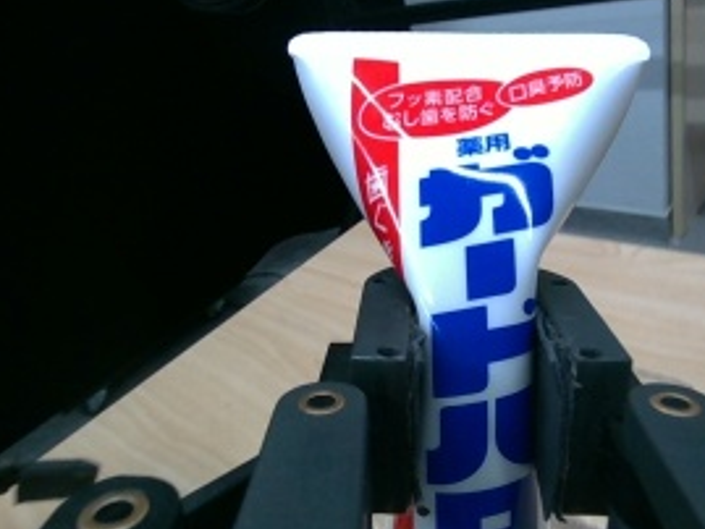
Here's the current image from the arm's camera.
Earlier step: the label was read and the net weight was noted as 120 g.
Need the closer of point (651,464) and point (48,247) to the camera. point (651,464)
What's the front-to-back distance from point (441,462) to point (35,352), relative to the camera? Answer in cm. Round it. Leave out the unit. 114
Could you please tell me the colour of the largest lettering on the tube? Blue
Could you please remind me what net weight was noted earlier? 120 g
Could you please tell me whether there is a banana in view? No, there is no banana in view.
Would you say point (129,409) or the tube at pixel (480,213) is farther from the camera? point (129,409)
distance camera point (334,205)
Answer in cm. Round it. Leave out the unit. 167
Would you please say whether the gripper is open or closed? Closed on a tube
